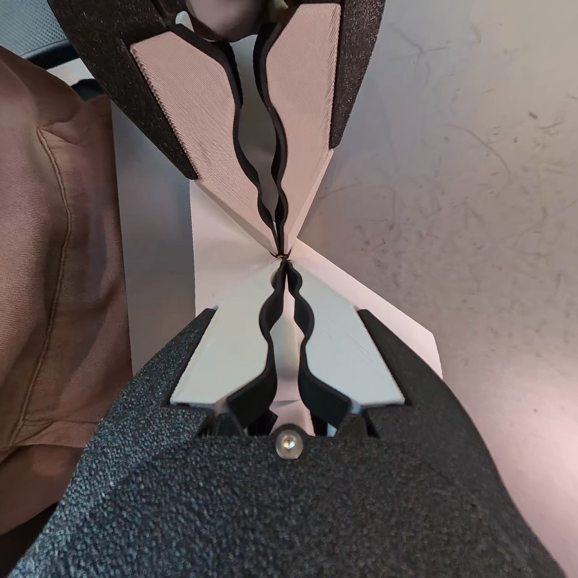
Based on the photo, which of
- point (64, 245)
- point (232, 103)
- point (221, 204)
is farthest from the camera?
point (64, 245)

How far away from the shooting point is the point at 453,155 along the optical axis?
144 millimetres

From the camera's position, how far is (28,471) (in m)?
0.191

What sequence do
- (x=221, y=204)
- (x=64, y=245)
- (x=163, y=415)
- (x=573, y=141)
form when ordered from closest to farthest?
(x=163, y=415) < (x=221, y=204) < (x=573, y=141) < (x=64, y=245)

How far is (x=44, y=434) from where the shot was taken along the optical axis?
7.18 inches

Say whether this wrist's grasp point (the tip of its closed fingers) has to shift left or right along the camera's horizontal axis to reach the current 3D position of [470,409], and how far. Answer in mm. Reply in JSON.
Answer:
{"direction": "right", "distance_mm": 106}

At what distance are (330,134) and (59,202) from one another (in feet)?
0.665

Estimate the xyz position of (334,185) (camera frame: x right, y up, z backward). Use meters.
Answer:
(0.028, 0.065, -0.152)

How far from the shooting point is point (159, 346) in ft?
0.538

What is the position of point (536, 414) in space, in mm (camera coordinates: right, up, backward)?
(140, -71, -138)

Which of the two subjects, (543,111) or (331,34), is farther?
(543,111)

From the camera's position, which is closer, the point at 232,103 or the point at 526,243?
the point at 232,103

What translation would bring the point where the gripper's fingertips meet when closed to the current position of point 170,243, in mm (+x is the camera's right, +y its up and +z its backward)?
(-80, 16, -11)

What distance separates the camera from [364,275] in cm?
15.0

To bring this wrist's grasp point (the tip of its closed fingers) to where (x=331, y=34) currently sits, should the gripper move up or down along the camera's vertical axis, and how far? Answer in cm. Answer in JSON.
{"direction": "up", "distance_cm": 6.5}

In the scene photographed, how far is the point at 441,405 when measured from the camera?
6.4cm

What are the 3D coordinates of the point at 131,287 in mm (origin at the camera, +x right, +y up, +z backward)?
(-108, 1, -167)

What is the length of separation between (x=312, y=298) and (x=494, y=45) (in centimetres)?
18.7

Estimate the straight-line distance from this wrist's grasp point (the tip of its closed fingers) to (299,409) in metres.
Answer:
0.091

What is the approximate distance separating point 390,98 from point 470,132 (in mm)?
52

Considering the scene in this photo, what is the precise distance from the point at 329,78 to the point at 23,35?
0.375m

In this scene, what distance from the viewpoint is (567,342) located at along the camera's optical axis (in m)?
0.136

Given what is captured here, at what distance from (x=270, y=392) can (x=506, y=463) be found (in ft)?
0.529

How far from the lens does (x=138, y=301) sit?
166mm

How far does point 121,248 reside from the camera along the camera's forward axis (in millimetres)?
194

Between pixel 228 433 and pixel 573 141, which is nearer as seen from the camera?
pixel 228 433

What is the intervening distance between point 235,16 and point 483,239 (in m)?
0.158
